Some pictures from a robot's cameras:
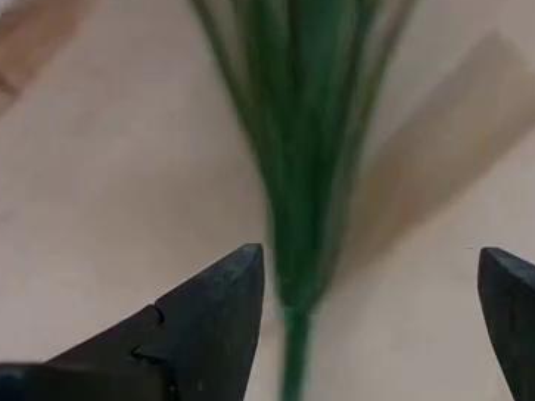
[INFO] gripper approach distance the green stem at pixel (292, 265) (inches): 0.8
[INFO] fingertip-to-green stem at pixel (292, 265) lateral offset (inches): 0.9 left
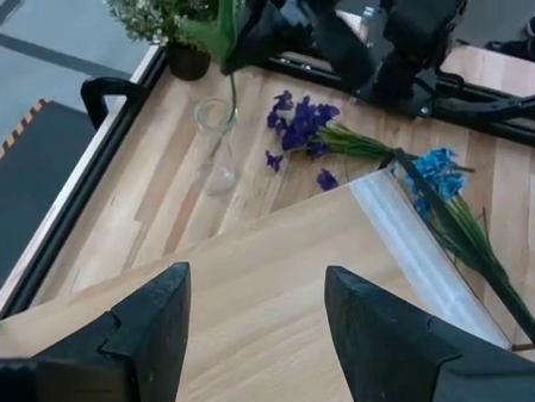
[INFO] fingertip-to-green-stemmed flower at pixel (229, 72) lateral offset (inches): 0.4 left
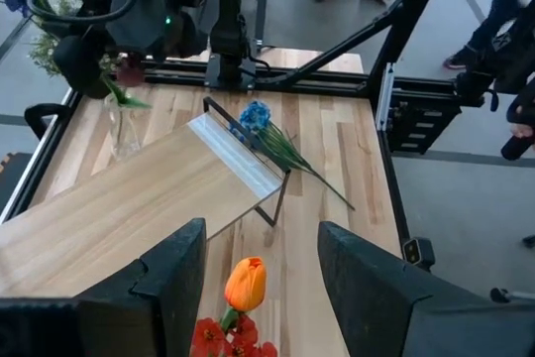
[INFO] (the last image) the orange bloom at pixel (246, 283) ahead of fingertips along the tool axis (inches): 5.3
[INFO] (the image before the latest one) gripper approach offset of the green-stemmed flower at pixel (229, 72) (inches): 11.4
